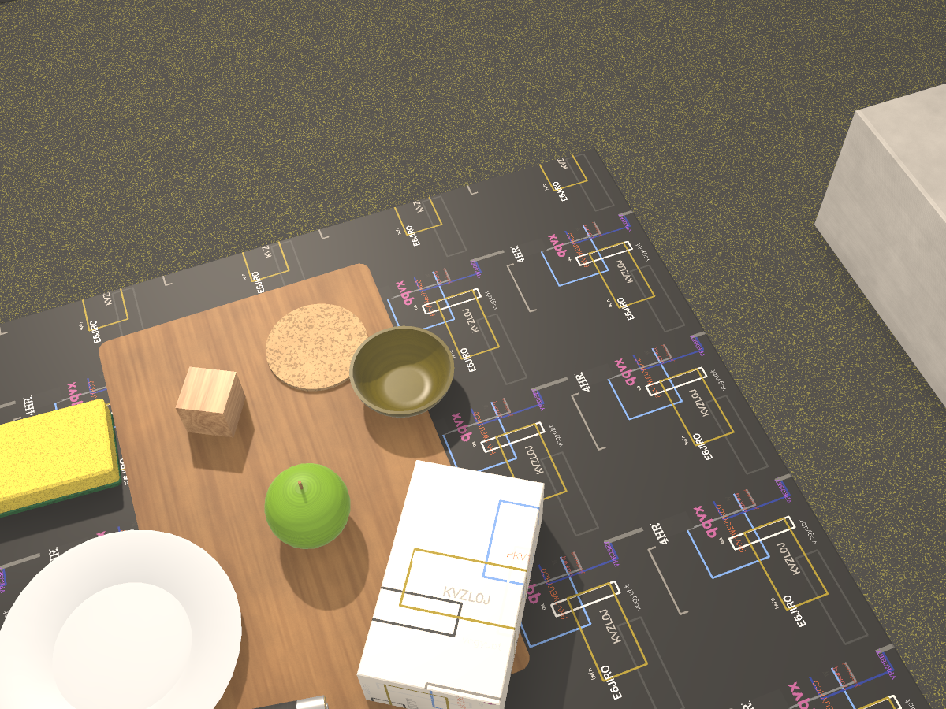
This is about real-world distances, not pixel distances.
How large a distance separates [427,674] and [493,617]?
62 millimetres

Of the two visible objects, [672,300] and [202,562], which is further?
[672,300]

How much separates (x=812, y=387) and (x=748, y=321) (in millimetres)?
148

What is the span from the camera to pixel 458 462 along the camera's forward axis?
0.92m

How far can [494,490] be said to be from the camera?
2.726 feet

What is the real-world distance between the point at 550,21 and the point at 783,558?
1511mm

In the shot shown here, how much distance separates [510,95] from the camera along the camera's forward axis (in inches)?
79.61

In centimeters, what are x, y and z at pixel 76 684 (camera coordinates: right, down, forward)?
(-29.6, 24.7, 81.5)

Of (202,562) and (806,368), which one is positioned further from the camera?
(806,368)

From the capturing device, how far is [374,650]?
0.77m

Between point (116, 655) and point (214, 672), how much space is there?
0.08m

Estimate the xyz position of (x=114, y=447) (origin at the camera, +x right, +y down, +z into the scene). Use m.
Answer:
(-0.302, 0.078, 0.921)

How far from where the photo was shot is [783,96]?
6.570ft

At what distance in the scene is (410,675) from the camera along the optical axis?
2.475ft

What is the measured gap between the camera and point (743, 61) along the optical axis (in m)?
2.06

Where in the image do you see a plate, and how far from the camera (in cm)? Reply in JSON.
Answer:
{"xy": [122, 628], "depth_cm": 83.8}

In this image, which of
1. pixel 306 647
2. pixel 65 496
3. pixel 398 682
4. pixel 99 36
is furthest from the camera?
pixel 99 36

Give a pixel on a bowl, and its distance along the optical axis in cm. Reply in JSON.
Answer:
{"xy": [401, 371], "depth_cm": 96.1}

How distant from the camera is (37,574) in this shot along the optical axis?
0.85m
